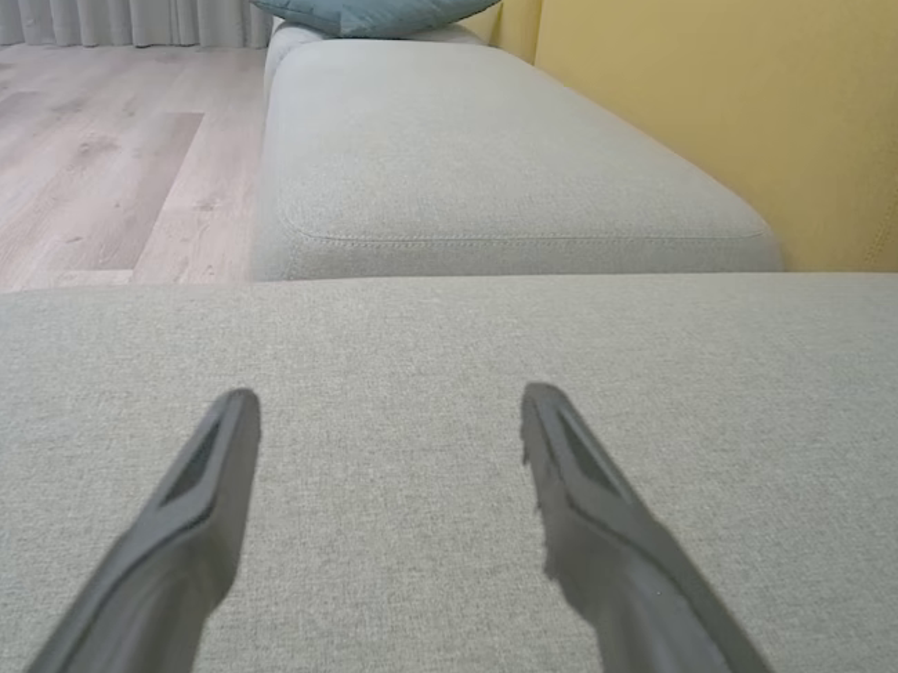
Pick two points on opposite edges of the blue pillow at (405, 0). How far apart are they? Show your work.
Physical size ≈ 64.8 cm
Opposite edges: (250, 0), (499, 0)
Size in pixels = 499 - 250 = 249 px
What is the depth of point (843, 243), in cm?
69.3
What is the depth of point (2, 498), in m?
0.290
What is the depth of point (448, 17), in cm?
168.5
